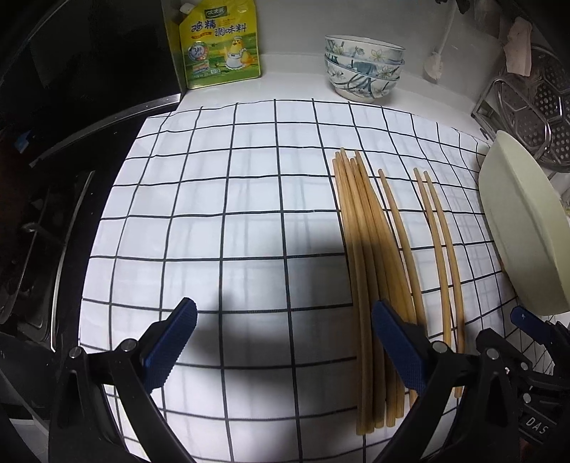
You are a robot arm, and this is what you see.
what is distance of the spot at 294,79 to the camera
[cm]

It's roughly 29.8 centimetres from the lens.

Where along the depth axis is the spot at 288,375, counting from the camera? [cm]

12.3 centimetres or so.

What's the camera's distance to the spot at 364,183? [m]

0.192 metres from the camera.

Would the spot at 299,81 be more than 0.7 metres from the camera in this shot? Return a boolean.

false

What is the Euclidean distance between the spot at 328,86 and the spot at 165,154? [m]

Around 0.274 metres.

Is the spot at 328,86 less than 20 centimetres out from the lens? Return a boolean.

false

